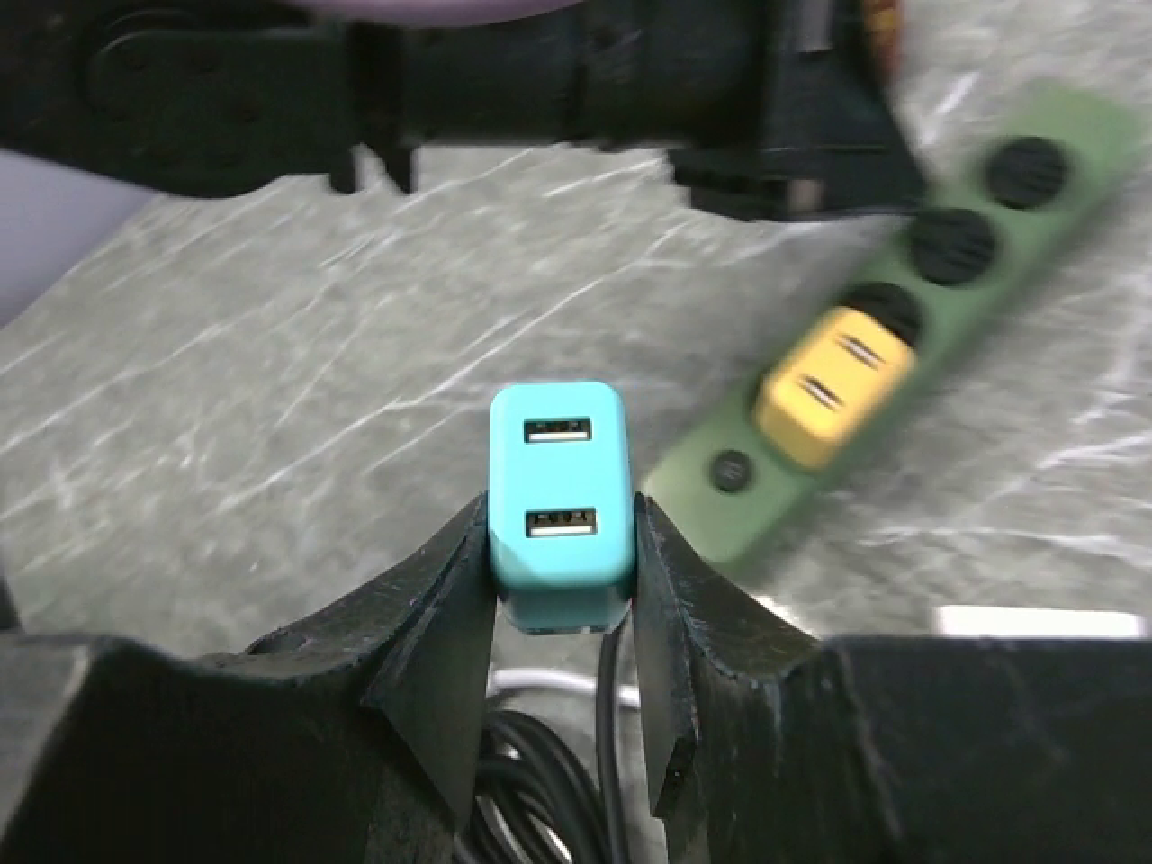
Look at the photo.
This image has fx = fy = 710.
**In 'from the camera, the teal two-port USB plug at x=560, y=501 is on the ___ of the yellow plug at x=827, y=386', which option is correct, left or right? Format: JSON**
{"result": "left"}

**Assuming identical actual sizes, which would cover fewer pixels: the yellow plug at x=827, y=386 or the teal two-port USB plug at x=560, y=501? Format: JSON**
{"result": "the yellow plug"}

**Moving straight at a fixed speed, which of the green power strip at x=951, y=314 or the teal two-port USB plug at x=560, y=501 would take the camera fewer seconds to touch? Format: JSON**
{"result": "the teal two-port USB plug"}

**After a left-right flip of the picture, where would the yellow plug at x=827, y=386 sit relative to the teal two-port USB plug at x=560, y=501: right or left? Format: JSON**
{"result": "left"}

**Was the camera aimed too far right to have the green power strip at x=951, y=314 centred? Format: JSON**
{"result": "no"}

